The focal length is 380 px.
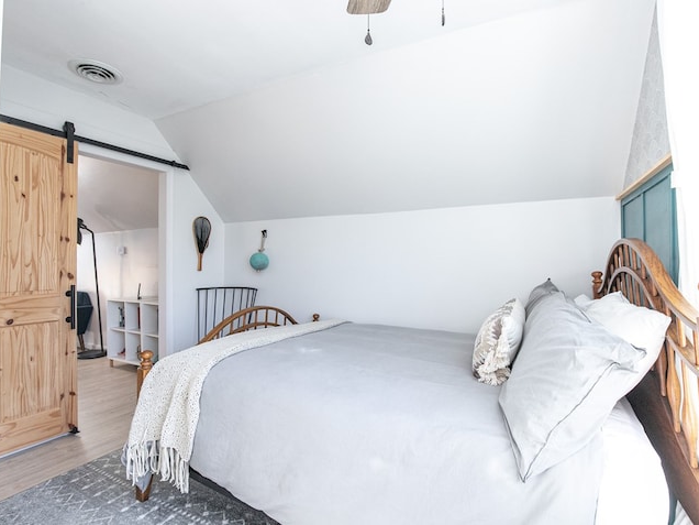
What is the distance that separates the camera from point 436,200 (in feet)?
9.78

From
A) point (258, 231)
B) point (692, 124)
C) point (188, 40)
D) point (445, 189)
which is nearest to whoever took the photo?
point (692, 124)

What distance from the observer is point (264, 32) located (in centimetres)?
207

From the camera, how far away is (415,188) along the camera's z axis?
2.95 meters

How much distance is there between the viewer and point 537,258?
8.79 feet

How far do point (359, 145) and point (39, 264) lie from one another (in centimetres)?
234

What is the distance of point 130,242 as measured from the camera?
16.1ft

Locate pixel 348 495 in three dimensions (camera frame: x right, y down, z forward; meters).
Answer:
(0.00, 0.78, 1.26)

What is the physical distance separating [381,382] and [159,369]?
111 centimetres

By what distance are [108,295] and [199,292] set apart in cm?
216

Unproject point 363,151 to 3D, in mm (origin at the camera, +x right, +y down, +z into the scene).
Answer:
(105, -851, 2873)

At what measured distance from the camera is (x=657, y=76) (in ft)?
5.78

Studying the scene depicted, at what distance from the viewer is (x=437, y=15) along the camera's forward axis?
6.21 ft

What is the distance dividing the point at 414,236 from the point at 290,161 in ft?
4.04

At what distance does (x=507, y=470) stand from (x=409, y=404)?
378 mm

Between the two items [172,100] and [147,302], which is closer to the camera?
[172,100]

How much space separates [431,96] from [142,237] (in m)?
4.03

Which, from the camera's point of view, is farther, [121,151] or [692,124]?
[121,151]

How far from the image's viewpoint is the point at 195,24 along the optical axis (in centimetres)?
202

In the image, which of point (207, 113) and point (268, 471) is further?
point (207, 113)

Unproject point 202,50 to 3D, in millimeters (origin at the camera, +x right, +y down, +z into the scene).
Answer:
(-884, -1278, 2257)

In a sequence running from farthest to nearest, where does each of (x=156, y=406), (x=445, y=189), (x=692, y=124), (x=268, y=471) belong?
(x=445, y=189)
(x=156, y=406)
(x=268, y=471)
(x=692, y=124)

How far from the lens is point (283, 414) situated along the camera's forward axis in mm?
1464
